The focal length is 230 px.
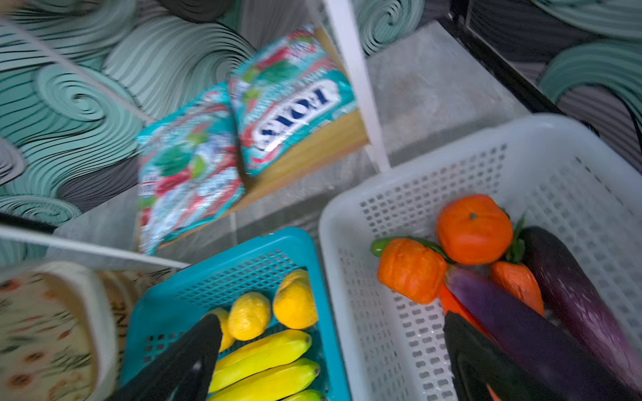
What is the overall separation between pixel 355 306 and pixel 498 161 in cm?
20.9

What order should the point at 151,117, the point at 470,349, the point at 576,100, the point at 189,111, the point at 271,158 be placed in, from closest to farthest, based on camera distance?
the point at 470,349 < the point at 271,158 < the point at 189,111 < the point at 576,100 < the point at 151,117

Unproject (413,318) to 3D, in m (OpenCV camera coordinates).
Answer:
(0.100, 0.136, 0.270)

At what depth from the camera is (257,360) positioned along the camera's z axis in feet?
0.915

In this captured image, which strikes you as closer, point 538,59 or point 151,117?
point 538,59

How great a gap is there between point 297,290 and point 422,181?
18.6 centimetres

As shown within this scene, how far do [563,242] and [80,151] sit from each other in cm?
87.8

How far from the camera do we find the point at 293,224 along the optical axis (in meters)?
0.384

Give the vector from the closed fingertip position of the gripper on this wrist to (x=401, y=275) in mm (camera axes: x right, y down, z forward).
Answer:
(75, 25, 139)

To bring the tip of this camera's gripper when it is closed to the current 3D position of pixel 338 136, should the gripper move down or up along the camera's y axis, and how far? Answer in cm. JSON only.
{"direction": "up", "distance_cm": 10.5}

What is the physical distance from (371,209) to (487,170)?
13.3 centimetres

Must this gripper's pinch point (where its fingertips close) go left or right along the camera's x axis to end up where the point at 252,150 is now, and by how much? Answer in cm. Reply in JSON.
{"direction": "left", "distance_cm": 7.4}

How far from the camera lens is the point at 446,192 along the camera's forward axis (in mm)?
267

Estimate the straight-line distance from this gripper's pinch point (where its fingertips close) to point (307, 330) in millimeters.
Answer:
224

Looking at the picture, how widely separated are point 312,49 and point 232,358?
364 millimetres

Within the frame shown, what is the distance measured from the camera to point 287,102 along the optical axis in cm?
21.7

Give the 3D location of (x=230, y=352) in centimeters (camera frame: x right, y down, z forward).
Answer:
(-14.2, 20.7, 32.1)

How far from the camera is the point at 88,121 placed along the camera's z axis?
0.478 metres

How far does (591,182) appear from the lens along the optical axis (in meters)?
0.202

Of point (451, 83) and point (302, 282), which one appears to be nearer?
point (302, 282)

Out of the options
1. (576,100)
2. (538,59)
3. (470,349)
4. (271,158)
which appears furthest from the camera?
(538,59)

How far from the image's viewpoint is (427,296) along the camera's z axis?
22.9cm

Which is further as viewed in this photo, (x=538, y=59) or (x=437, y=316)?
(x=538, y=59)

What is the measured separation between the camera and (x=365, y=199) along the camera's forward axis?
25.4 centimetres

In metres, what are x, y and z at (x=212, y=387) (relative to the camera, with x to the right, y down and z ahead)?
(-0.144, 0.218, 0.276)

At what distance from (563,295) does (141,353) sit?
0.463m

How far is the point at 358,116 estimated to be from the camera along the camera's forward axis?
0.214 m
